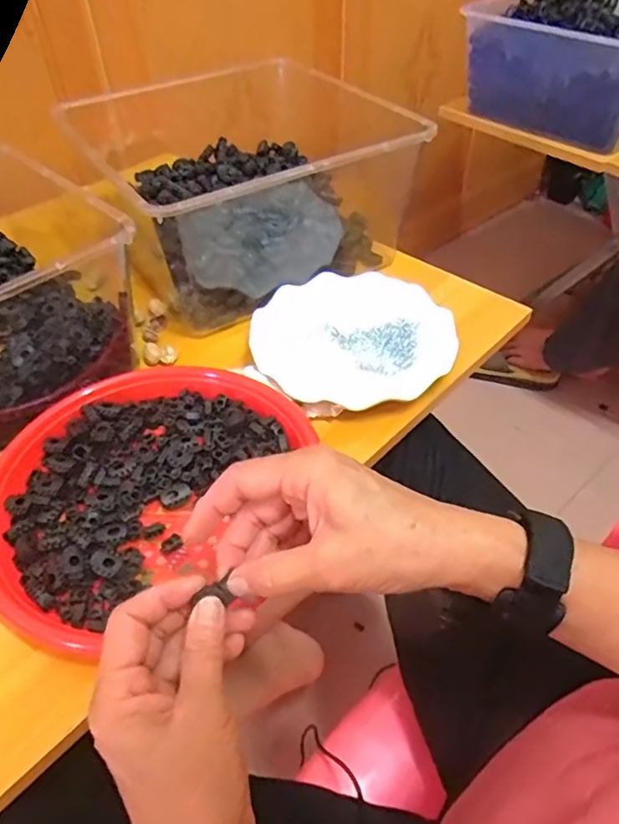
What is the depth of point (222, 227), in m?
0.557
